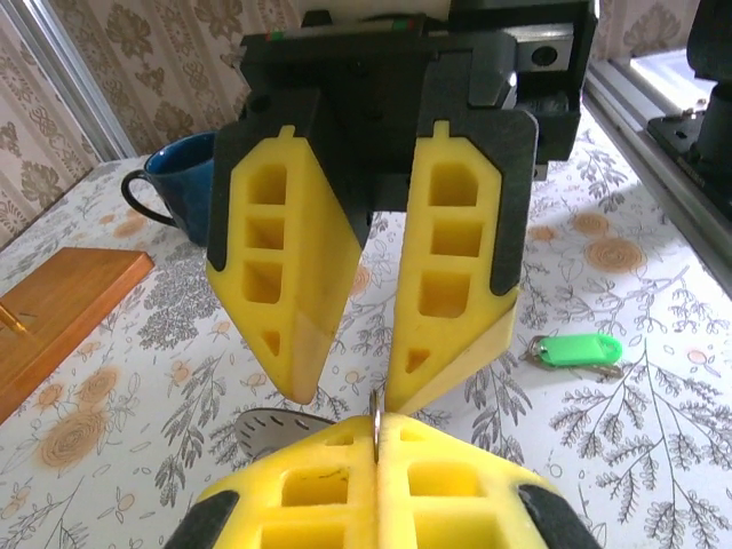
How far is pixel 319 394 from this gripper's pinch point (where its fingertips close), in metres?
0.20

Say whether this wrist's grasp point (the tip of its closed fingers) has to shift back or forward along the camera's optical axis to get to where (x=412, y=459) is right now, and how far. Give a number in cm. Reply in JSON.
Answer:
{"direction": "back", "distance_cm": 2.2}

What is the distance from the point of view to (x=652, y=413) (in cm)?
23.2

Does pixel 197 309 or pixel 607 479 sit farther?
pixel 197 309

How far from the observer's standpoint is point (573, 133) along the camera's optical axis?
12.1 centimetres

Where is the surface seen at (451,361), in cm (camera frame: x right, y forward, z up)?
(1.7, 9.4, -1.8)

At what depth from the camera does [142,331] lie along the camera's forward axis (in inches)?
14.48

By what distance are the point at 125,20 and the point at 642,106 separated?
676 millimetres

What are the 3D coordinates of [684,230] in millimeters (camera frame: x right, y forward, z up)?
(235, 329, 33)

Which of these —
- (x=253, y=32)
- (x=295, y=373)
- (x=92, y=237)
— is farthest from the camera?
(x=253, y=32)

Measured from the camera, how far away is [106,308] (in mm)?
394

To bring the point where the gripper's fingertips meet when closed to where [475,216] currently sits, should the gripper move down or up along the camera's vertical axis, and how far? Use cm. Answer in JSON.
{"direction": "up", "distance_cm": 4.7}

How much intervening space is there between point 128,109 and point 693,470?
0.82m

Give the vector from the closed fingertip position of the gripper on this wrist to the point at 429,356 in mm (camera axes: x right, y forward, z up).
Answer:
(11, 2, 17)

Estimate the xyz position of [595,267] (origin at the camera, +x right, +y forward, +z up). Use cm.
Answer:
(16.2, 31.9, 0.6)

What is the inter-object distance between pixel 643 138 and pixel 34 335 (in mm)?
581

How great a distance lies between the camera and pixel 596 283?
1.010 feet

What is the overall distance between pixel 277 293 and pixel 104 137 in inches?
29.61

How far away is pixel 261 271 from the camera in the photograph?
11.0 centimetres

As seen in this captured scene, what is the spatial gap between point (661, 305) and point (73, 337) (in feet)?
1.45

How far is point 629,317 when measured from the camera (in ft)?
0.92

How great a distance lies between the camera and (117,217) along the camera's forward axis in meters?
0.54

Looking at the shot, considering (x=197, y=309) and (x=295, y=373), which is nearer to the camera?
(x=295, y=373)

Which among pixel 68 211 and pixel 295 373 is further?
pixel 68 211

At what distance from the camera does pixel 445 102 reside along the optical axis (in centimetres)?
9.9

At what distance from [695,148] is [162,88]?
691mm

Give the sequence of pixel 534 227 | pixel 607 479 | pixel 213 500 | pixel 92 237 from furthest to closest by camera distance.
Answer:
pixel 92 237 > pixel 534 227 > pixel 607 479 > pixel 213 500
